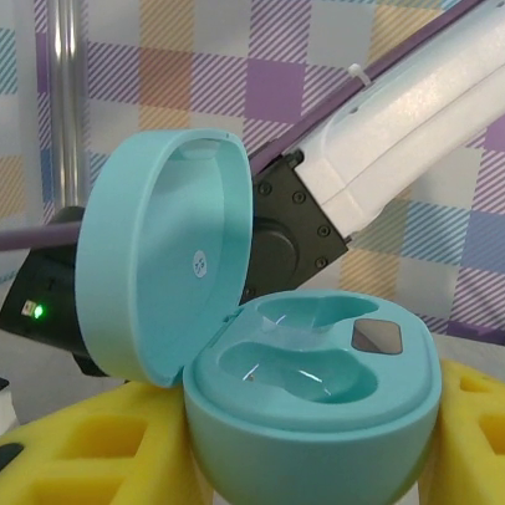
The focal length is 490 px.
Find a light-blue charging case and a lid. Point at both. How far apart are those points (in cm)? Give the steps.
Light-blue charging case: at (312, 387), depth ≈ 7.5 cm
Lid: at (163, 246), depth ≈ 7.9 cm
Difference across the image ≈ 3.2 cm
Depth difference = 7.9 − 7.5 = 0.4 cm
Straight-line distance = √(difference across the image² + depth difference²) = √(3.2² + 0.4²) = 3.2 cm
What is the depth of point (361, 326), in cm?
8.7
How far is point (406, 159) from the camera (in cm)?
24.7
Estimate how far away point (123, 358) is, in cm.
6.4
